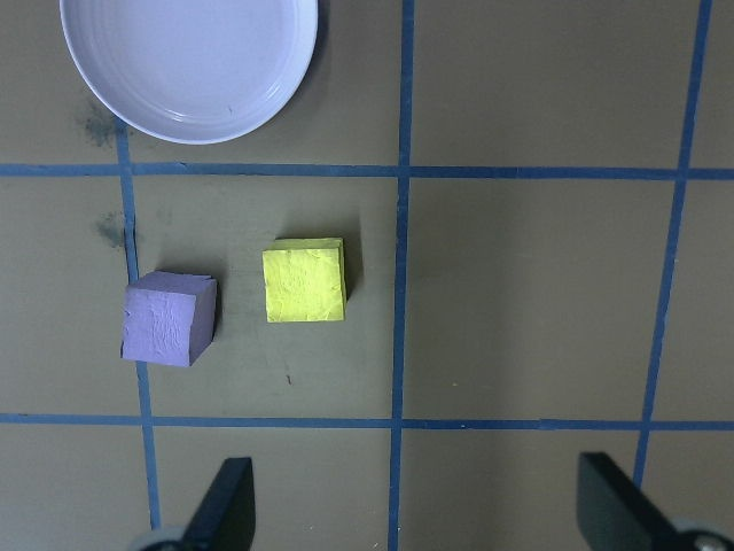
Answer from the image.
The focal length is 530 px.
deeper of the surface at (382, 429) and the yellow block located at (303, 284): The surface at (382, 429)
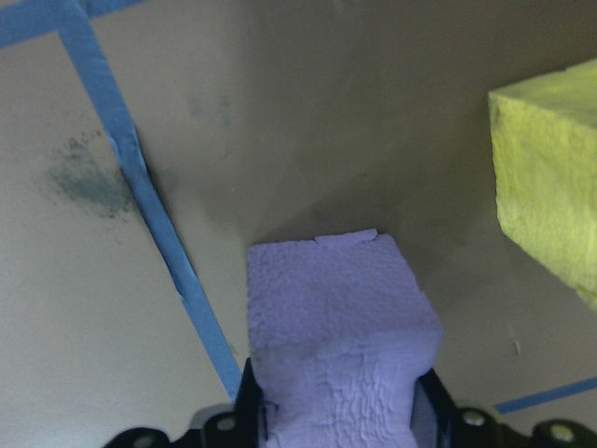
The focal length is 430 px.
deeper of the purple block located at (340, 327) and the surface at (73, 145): The surface at (73, 145)
